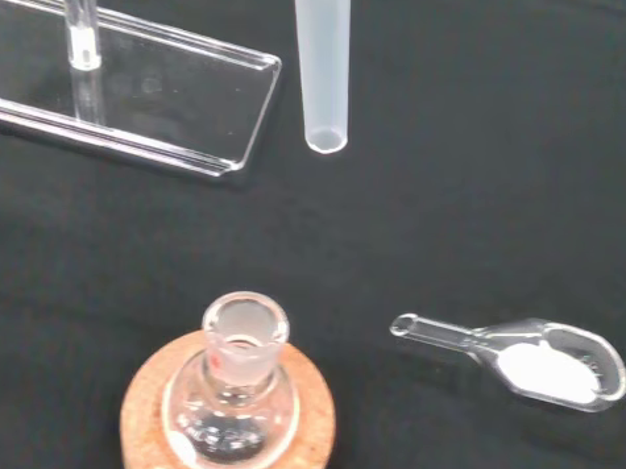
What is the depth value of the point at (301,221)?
41.0 cm
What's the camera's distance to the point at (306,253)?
39.8 cm
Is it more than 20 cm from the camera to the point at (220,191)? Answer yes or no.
Yes
